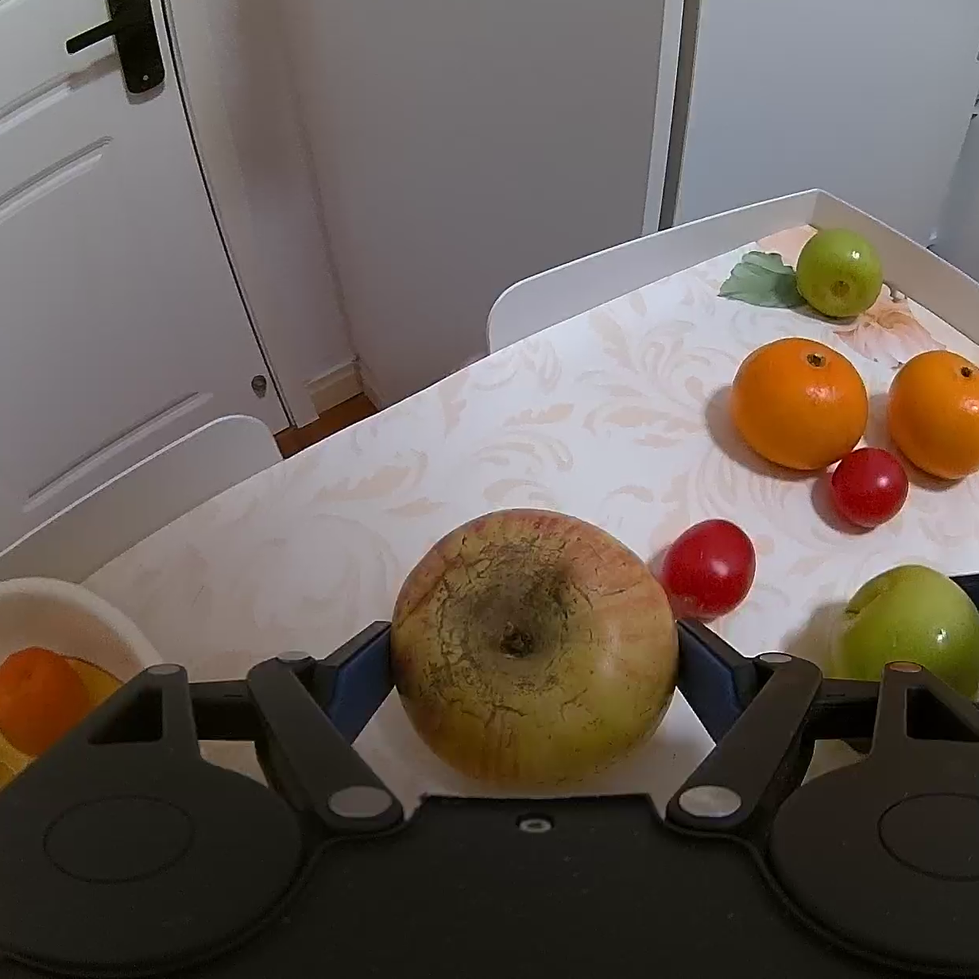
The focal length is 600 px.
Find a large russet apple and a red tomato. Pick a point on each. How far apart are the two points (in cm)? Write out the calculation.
Large russet apple: pixel (532, 643), depth ≈ 12.1 cm
Red tomato: pixel (709, 564), depth ≈ 18.2 cm
Gap across the image ≈ 5.6 cm
Depth gap = 18.2 - 12.1 = 6.1 cm
Distance = sqrt(gap across the image^2 + depth gap^2) = sqrt(5.6^2 + 6.1^2) = 8.3 cm
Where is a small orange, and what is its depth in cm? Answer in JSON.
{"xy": [51, 694], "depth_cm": 13.8}
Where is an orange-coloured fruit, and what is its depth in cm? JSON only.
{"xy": [797, 403], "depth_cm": 20.9}
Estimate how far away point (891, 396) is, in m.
0.232
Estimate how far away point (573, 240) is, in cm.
46.1
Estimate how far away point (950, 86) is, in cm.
55.3
